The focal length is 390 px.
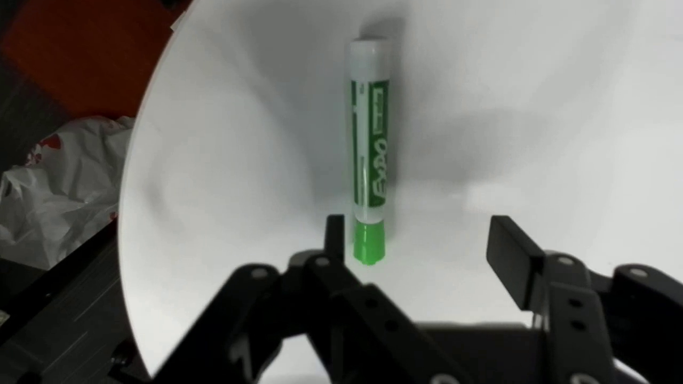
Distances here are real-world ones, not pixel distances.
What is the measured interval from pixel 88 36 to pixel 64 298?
83.0 cm

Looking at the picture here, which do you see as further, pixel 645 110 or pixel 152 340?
pixel 152 340

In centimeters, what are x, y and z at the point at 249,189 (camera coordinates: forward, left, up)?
(22.5, 5.4, 0.2)

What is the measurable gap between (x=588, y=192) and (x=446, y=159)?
0.081 m

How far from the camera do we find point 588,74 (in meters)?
0.190

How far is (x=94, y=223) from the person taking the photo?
0.943 meters

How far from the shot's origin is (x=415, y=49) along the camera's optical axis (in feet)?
0.625

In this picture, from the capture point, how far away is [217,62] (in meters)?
0.196

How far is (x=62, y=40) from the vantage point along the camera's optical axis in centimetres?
89.7

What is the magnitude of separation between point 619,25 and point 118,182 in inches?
38.08

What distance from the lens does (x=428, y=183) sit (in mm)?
219

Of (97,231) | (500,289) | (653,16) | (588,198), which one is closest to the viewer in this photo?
(653,16)

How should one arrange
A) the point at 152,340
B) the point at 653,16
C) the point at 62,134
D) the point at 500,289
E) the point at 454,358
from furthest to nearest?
the point at 62,134
the point at 152,340
the point at 500,289
the point at 653,16
the point at 454,358

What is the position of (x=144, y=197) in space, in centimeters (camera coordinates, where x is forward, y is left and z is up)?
(22.8, 11.6, -0.3)

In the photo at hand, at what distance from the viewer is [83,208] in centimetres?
84.8

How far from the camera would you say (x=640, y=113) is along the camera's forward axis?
0.644ft

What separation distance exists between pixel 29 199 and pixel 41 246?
6.83 inches

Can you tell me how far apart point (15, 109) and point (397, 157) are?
1.148m

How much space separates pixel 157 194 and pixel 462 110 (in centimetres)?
17.6

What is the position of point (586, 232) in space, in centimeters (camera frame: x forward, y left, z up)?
(22.4, -13.8, -2.2)

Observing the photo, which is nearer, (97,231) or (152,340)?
(152,340)

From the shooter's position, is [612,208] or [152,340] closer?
[612,208]

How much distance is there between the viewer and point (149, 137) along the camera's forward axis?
21.2cm
